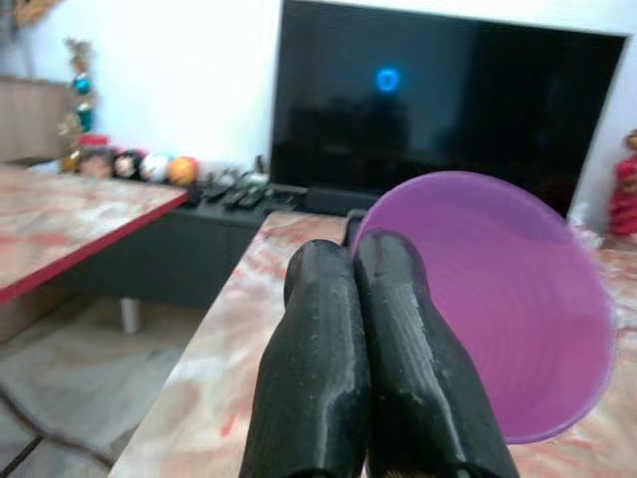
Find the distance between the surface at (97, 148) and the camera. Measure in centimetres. 143 centimetres
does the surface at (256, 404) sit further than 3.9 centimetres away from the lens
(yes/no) yes
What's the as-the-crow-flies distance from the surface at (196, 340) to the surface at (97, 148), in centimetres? 132 centimetres
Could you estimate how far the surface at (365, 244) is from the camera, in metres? 0.10 metres
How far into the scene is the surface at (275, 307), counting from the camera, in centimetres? 45 centimetres
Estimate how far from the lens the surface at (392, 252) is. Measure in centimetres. 9 centimetres
